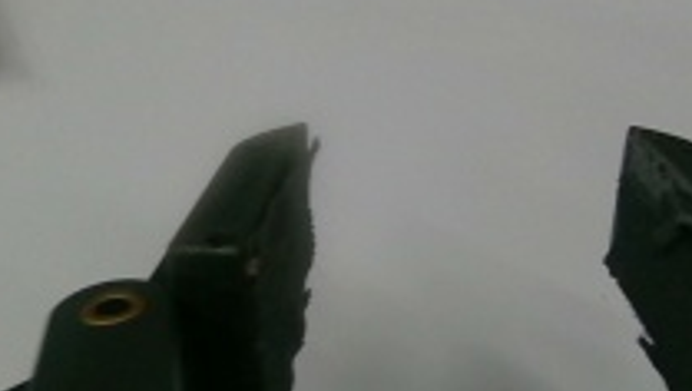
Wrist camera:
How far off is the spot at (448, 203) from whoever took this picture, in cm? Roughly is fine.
The depth is 20 cm.
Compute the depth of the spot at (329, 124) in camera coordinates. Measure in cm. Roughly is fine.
It's 22 cm away.
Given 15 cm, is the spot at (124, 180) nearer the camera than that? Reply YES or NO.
NO
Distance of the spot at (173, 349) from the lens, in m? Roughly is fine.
0.07 m.
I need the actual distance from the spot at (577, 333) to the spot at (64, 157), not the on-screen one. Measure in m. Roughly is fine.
Roughly 0.15 m.
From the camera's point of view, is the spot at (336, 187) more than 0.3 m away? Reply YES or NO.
NO
